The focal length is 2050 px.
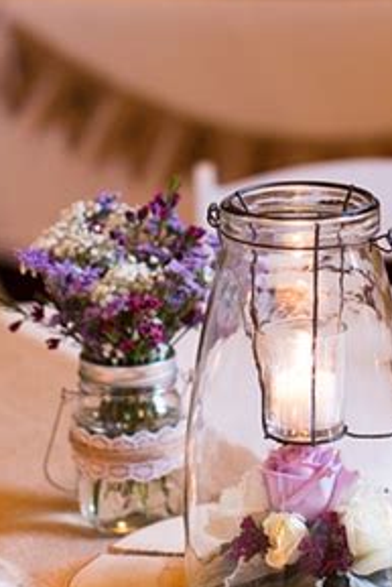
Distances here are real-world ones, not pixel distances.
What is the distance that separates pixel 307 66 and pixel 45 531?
2.63 metres

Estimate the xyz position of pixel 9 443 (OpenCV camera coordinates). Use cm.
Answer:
(-15, 12, 171)

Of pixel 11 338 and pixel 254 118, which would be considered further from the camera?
pixel 254 118

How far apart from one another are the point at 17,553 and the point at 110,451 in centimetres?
10

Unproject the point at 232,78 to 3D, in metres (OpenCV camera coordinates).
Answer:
(0.07, -0.43, 4.06)

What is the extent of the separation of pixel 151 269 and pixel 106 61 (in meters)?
2.66

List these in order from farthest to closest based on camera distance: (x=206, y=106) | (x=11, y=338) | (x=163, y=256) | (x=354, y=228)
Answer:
1. (x=206, y=106)
2. (x=11, y=338)
3. (x=163, y=256)
4. (x=354, y=228)

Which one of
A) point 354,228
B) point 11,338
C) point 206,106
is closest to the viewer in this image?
point 354,228

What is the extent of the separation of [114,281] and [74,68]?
2.68m

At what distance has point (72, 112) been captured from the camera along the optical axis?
410 cm

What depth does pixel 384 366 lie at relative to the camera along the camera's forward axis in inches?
50.0

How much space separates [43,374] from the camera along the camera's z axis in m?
1.89

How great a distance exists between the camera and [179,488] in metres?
1.51

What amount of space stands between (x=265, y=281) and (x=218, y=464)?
120 mm

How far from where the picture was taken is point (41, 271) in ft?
4.71

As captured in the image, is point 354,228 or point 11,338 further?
point 11,338

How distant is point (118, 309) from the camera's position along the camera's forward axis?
1.46 meters

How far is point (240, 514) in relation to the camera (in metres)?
1.27

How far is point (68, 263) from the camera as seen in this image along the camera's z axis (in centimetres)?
145

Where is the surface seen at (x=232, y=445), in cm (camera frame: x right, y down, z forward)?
(2, 9, 129)

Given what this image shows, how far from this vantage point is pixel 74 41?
13.4 ft

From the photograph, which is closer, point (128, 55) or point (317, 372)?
point (317, 372)

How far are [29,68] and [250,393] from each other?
9.47ft
